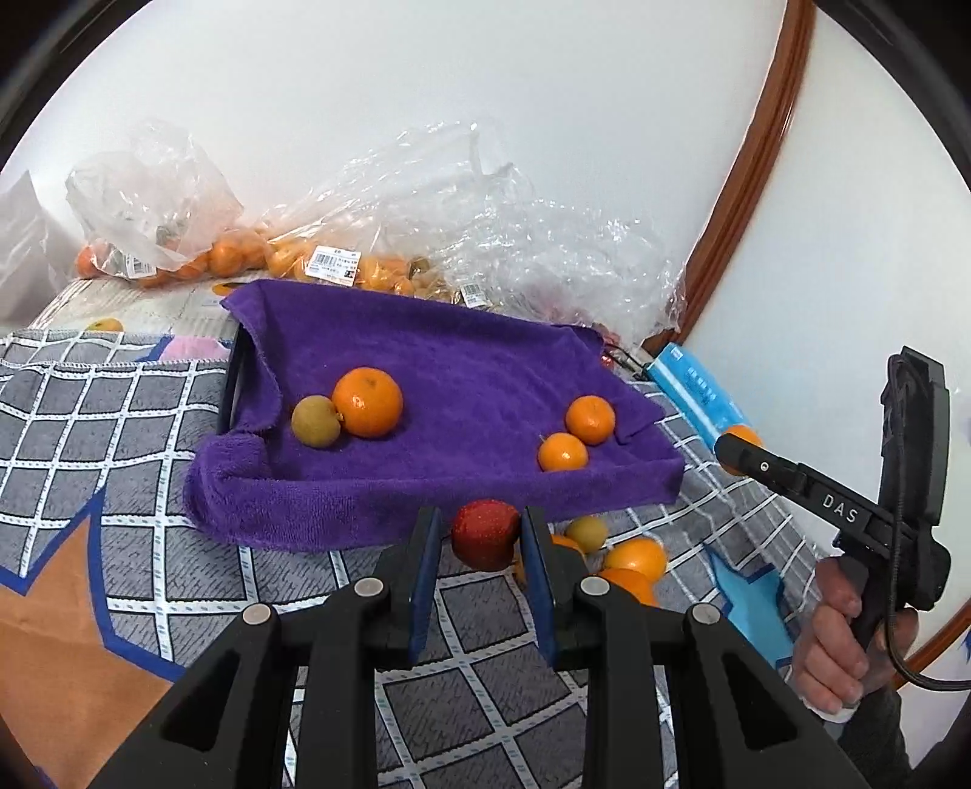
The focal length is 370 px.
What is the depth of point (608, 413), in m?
0.291
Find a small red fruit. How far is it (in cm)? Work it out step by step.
Position in the image: (487, 524)
Edges: (476, 570), (492, 499)
Span in the image = √((492 - 476)² + (570 - 499)²) = 73 px
Physical span ≈ 2.4 cm
Depth = focal length × physical span / span in the image = 370 × 2.4 / 73 = 12.2 cm
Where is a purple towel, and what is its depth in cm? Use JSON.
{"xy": [487, 385], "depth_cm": 31.2}
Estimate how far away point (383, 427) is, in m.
0.206
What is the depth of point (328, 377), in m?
0.239
